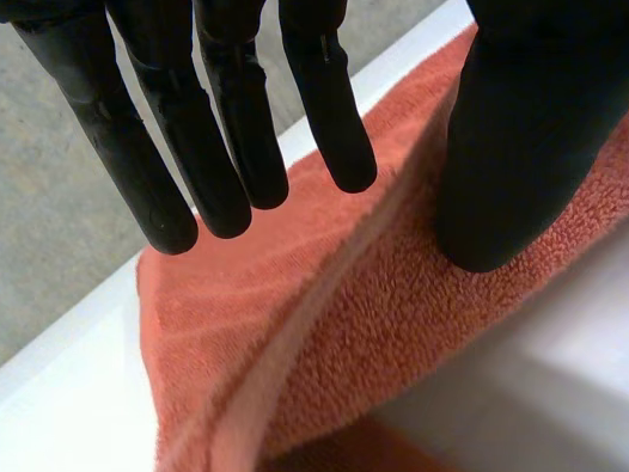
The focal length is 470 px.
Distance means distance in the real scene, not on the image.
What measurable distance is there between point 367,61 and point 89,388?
0.567 meters

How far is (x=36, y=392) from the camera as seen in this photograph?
1.334 ft

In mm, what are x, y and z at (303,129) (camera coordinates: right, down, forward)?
(-15, -137, 613)

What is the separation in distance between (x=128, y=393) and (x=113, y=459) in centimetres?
5.5

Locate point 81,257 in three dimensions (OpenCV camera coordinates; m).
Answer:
(-0.298, 0.028, 0.592)

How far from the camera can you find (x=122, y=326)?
0.406 meters

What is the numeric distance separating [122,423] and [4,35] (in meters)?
0.480

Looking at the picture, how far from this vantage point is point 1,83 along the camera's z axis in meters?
0.527

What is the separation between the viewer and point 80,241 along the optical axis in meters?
0.588

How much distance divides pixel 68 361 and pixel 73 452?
0.559ft

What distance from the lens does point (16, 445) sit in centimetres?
34.0

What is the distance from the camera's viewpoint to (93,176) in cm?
58.1

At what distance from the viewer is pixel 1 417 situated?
0.411 metres

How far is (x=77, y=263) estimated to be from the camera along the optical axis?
0.591 metres

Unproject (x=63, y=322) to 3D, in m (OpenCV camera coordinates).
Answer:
(-0.304, 0.105, 0.556)

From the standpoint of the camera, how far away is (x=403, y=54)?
2.069 ft
